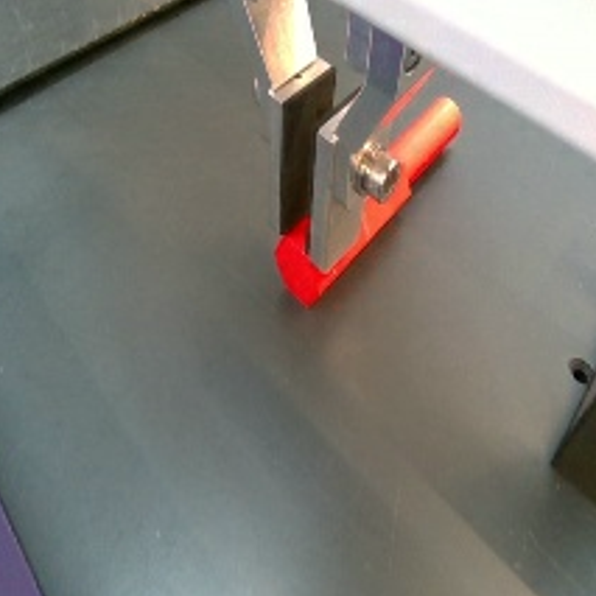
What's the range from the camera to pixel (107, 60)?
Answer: 25.6 cm
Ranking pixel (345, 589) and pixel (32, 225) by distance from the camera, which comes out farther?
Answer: Pixel (32, 225)
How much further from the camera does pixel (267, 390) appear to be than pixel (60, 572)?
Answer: 2.9 cm
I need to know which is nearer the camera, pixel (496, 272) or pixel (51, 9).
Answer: Pixel (496, 272)
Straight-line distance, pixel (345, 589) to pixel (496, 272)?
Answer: 10.6 cm
